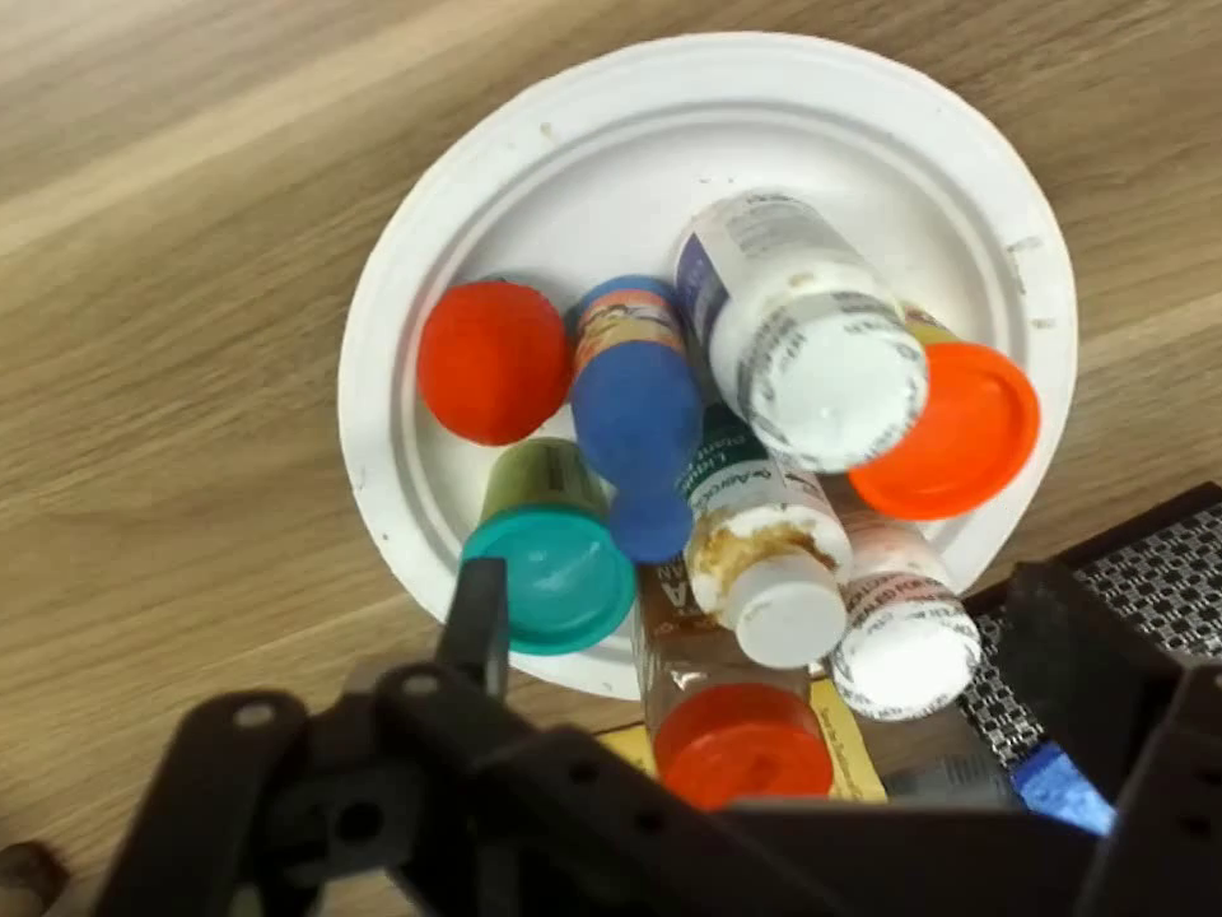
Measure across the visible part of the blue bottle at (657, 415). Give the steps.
Real size ≈ 3.3 cm
Edges: (575, 436), (705, 404)
Size in pixels = √((705 − 575)² + (436 − 404)²) = 134 px
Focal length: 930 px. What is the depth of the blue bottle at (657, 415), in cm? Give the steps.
Depth = focal length × real size ÷ size in pixels = 930 × 3.3 ÷ 134 = 22.9 cm
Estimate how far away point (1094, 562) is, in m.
0.32
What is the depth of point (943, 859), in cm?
8.9
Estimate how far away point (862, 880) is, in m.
0.09
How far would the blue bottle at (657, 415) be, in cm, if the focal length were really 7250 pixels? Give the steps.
Depth = focal length × real size ÷ size in pixels = 7250 × 3.3 ÷ 134 = 178.5 cm
